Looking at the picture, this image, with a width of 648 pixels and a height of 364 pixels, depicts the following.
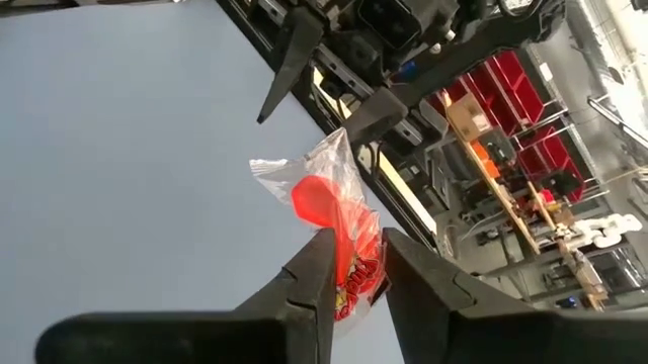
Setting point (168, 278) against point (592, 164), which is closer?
point (168, 278)

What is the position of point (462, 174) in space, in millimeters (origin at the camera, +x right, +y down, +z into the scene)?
(1518, -103, 3673)

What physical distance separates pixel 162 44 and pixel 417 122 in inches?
13.72

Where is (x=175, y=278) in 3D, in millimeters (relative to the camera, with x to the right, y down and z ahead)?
(-137, 86, 297)

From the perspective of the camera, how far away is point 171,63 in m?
0.416

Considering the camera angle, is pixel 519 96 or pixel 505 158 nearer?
pixel 505 158

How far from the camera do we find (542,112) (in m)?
3.974

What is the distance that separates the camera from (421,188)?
232.2 centimetres

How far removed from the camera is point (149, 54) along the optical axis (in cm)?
39.4

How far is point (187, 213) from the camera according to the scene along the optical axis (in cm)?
33.6

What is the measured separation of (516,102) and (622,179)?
183.7cm

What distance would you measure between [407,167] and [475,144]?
101.5 centimetres

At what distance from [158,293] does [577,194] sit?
4.921 meters

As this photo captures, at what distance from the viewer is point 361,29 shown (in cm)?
24.4

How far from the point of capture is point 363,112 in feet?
0.802

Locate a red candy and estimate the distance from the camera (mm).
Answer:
[329, 218], 128 mm

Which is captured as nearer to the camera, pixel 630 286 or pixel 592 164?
pixel 630 286

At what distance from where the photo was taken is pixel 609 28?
3.879m
